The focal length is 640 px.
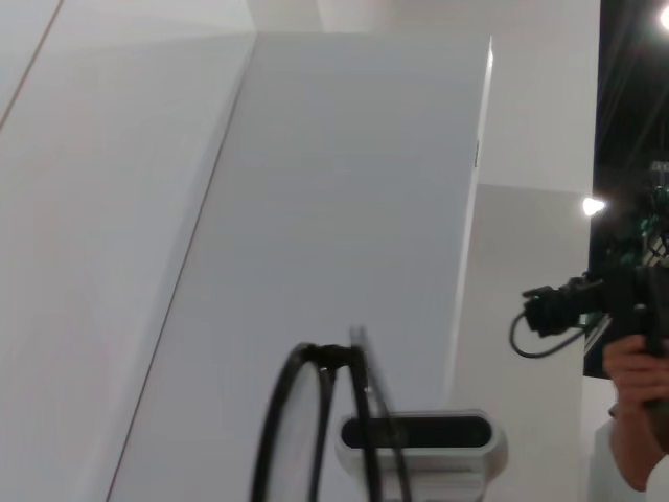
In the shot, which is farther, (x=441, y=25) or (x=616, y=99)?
(x=616, y=99)

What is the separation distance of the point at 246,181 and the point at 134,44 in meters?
0.268

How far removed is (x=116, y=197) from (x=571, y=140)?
1659mm

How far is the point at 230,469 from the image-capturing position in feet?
2.621

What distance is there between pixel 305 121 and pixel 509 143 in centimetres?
126.3

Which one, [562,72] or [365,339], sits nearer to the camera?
[365,339]

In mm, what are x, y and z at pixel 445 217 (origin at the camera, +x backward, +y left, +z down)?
(-873, -162, -50)

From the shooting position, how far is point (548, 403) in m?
1.775

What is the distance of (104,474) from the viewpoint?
0.794 metres

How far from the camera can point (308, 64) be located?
1.017 m

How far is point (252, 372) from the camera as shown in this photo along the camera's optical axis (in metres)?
0.840

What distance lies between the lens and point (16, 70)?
57.5 cm

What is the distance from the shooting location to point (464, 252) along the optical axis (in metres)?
0.856

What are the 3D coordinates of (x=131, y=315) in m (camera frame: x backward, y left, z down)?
(-0.802, 0.246, 0.077)

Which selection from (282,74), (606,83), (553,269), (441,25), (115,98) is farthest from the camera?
(606,83)

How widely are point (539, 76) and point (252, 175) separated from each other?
1501mm

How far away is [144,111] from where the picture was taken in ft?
2.550

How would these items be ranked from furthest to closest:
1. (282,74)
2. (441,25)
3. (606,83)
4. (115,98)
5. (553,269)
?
1. (606,83)
2. (441,25)
3. (553,269)
4. (282,74)
5. (115,98)

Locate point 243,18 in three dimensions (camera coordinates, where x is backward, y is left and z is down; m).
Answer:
(-1.014, 0.134, -0.373)

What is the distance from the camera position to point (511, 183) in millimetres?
2017

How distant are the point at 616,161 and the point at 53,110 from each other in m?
4.004

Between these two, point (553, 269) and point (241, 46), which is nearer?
point (241, 46)

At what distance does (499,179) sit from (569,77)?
424 mm
